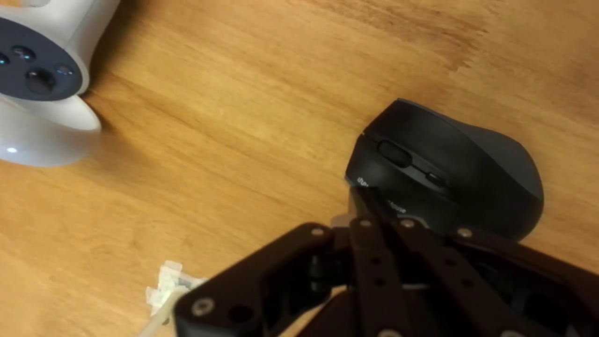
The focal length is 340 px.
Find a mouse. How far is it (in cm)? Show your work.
Location: (458, 164)
Endpoints: (356, 142), (542, 209)
Span in the image = √((542 - 356)² + (209 - 142)²) = 198 px
Physical span ≈ 9.8 cm
Distance = focal length × physical span / span in the image = 340 × 9.8 / 198 = 16.8 cm
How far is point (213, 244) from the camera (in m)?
0.227
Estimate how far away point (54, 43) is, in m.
0.181
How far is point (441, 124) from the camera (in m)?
0.165
